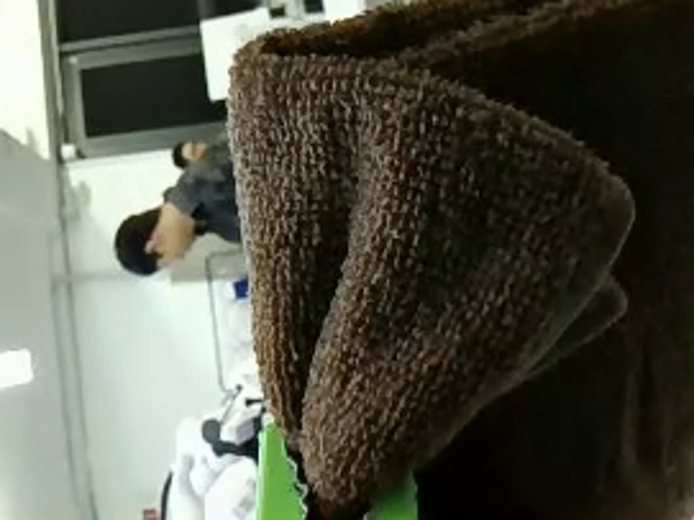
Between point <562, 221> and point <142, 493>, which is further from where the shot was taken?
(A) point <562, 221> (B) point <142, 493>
B
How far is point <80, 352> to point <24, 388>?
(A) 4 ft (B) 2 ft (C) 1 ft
A
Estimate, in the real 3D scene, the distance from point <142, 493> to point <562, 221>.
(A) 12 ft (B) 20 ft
B
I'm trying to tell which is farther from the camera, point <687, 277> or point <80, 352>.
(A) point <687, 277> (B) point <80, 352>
B
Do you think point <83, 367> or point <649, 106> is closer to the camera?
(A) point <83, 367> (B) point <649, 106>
B
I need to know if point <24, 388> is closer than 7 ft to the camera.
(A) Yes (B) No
B
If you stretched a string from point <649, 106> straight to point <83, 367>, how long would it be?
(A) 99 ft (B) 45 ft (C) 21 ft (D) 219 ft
C
